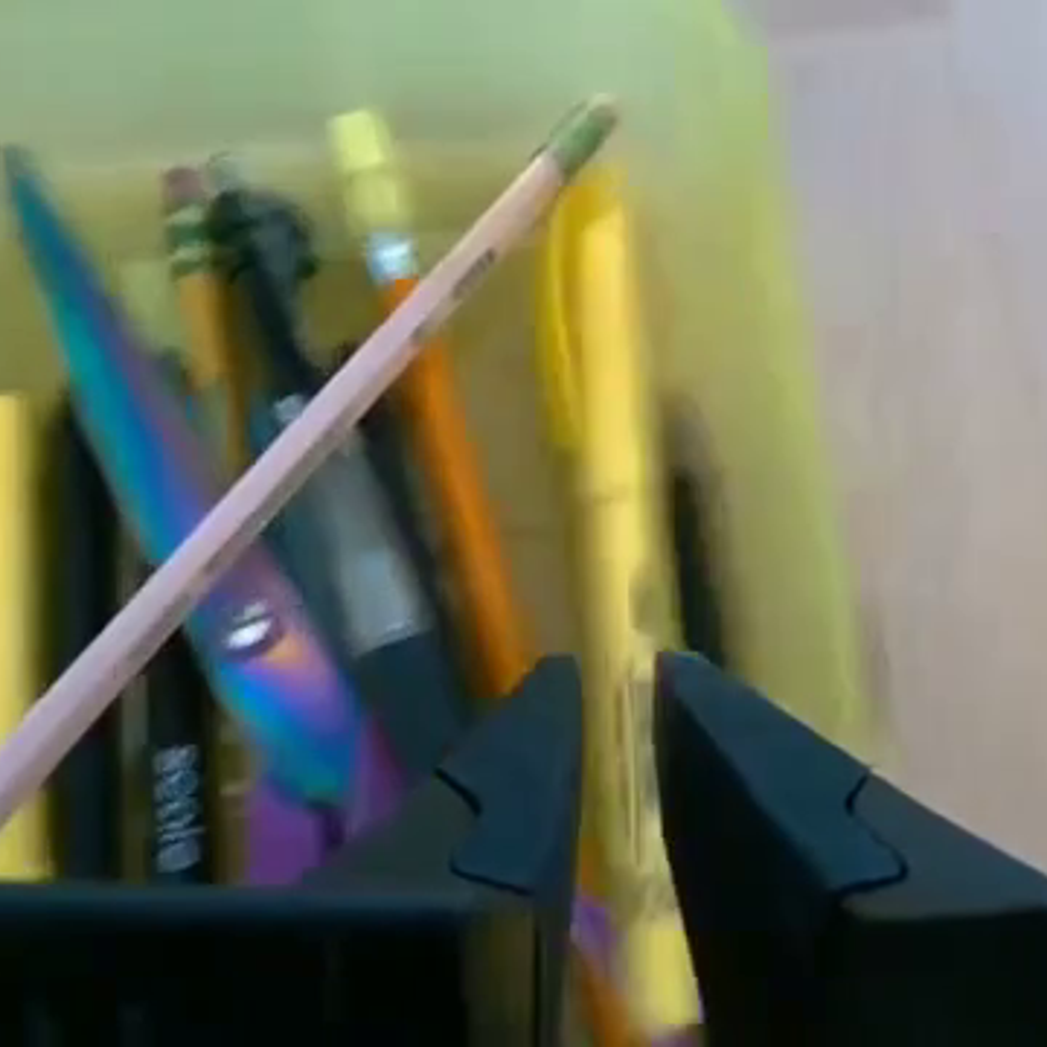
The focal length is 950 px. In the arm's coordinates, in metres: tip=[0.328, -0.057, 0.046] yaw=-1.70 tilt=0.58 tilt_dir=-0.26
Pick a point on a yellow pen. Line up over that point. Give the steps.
Yellow pen: at (594, 362)
Spot straight below the gripper: (526, 713)
Error right in the image: about 0.010 m
Error up in the image: about 0.061 m
Image right, in the arm's axes = (cos(yaw), sin(yaw)) = (cos(-1.70), sin(-1.70)) = (-0.129, -0.992)
Image up, in the arm's axes = (-sin(yaw), cos(yaw)) = (0.992, -0.129)
Move = error right * image right + error up * image up = 0.010 * (-0.129, -0.992) + 0.061 * (0.992, -0.129) = (0.059, -0.018) m
New position = tip + move = (0.328, -0.057) + (0.059, -0.018) = (0.387, -0.075) m
Length of the move = sqrt(0.059^2 + (-0.018)^2) = 0.062 m
Lined up before moving (within 0.02 m)? 0.062 >= 0.02, so no
